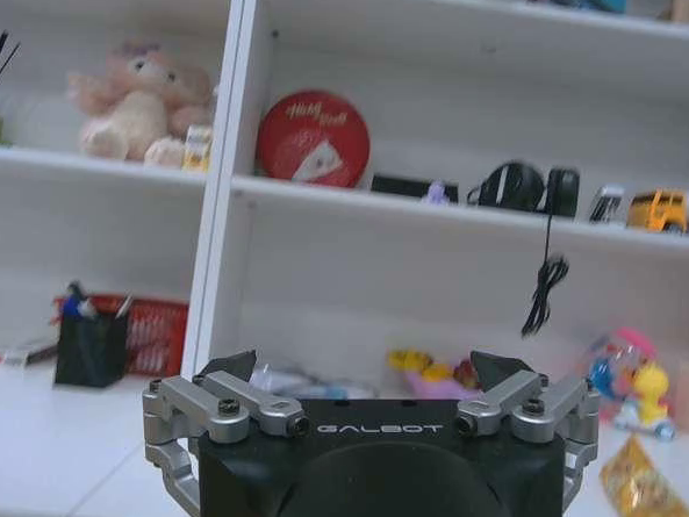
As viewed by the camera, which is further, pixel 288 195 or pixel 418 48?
pixel 418 48

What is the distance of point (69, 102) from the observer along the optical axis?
0.895 metres

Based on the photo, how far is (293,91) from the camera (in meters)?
0.917

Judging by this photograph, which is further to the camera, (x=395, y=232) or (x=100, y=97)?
(x=395, y=232)

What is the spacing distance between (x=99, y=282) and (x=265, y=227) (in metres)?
0.348

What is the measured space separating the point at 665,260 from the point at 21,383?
117.9 cm

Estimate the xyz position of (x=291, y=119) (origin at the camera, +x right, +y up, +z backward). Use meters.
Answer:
(-0.101, 0.262, -0.848)

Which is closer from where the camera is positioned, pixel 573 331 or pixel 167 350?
pixel 167 350

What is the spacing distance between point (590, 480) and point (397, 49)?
2.531 feet

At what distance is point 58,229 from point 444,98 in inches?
32.35

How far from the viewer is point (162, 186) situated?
756mm

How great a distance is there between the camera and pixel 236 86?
68.2cm

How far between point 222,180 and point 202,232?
0.084 meters

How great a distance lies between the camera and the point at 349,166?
2.781ft

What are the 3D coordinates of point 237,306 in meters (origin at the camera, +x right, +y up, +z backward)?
(-0.204, -0.091, -0.861)

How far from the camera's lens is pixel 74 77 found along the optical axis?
2.455 ft

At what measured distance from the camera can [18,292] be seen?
887 mm

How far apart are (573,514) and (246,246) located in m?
0.654

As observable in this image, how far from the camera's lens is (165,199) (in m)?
0.898

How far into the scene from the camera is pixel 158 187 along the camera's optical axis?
2.545 feet

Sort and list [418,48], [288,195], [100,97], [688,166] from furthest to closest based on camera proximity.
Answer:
1. [688,166]
2. [418,48]
3. [100,97]
4. [288,195]

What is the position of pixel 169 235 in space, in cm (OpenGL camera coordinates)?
(-35.1, 4.6, -90.0)

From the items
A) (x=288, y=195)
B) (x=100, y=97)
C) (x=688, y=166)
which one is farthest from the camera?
(x=688, y=166)
